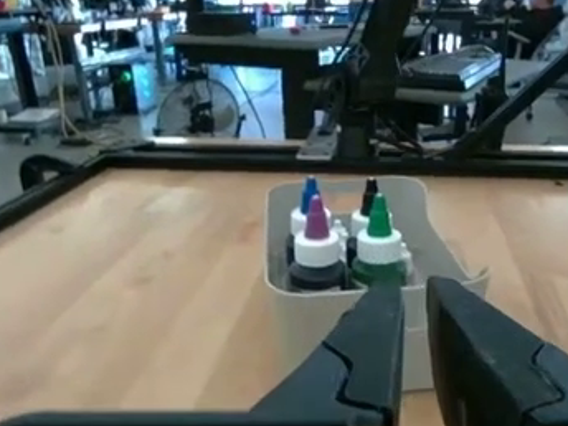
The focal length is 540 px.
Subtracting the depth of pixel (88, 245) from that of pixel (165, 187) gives seventeen centimetres.
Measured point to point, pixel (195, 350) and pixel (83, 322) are eleven centimetres apart.
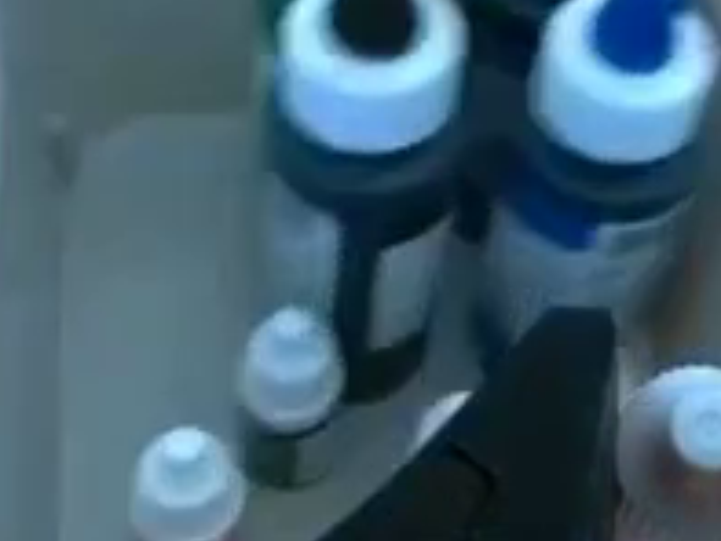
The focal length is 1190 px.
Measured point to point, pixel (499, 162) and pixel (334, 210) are three centimetres apart.
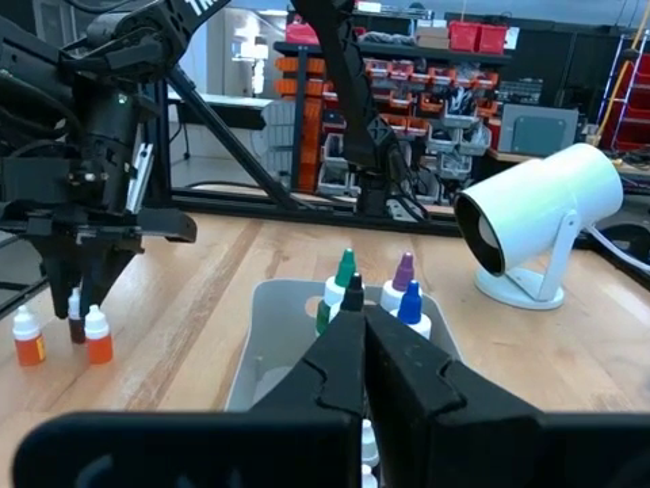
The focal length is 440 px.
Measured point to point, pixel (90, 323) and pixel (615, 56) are four hundred fifteen centimetres apart.
